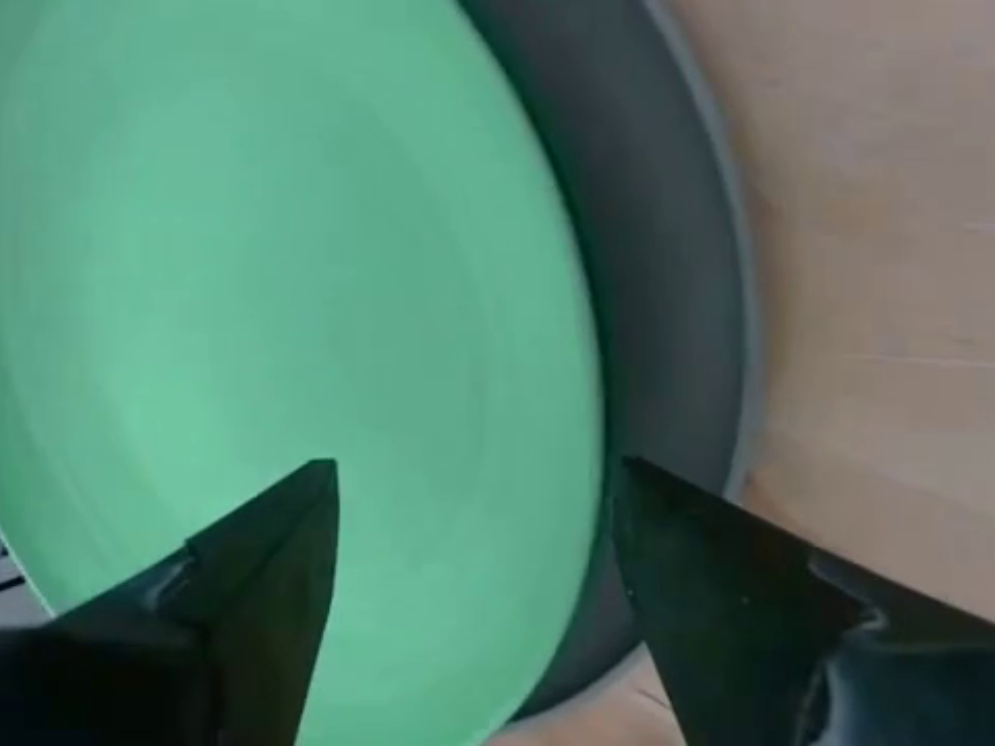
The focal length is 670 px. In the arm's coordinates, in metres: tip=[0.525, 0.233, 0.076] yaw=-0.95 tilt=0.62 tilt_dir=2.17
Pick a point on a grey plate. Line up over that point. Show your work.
Grey plate: at (705, 355)
Going straight down, the gripper lands at: (614, 375)
Gap right in the picture ≈ 0.019 m
Gap up in the picture ≈ 0.007 m
Picture right, in the arm's axes = (cos(yaw), sin(yaw)) = (cos(-0.95), sin(-0.95)) = (0.582, -0.813)
Picture up, in the arm's axes = (-sin(yaw), cos(yaw)) = (0.813, 0.582)
Move = gap right × picture right + gap up × picture up = 0.019 × (0.582, -0.813) + 0.007 × (0.813, 0.582) = (0.017, -0.011) m
New position = tip + move = (0.525, 0.233) + (0.017, -0.011) = (0.542, 0.222) m
Distance to move = √(0.017² + (-0.011)²) = 0.02025 m
Already lined up (within 0.02 m)? 0.02025 ≥ 0.02, so no
